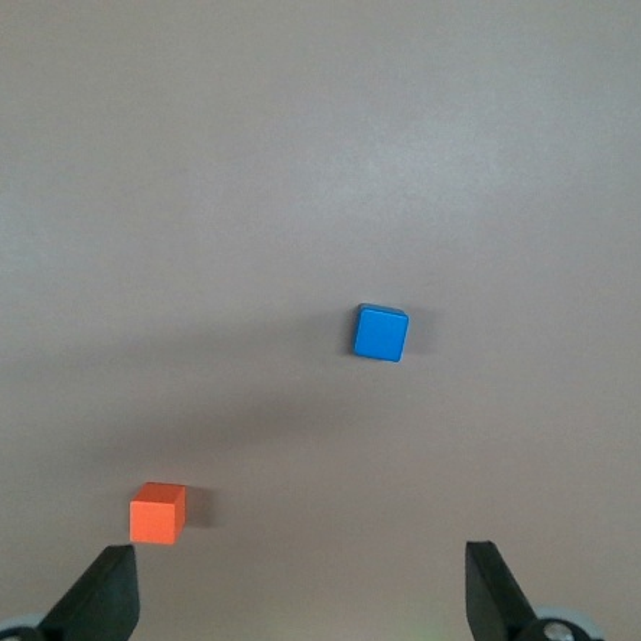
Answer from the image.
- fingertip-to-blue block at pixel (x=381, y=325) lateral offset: right: 5.9 cm
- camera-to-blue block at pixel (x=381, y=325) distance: 57.8 cm
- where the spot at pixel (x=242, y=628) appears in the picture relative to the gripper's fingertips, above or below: below
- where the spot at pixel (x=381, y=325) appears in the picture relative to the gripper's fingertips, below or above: above
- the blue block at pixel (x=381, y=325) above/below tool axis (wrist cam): up: 3.5 cm
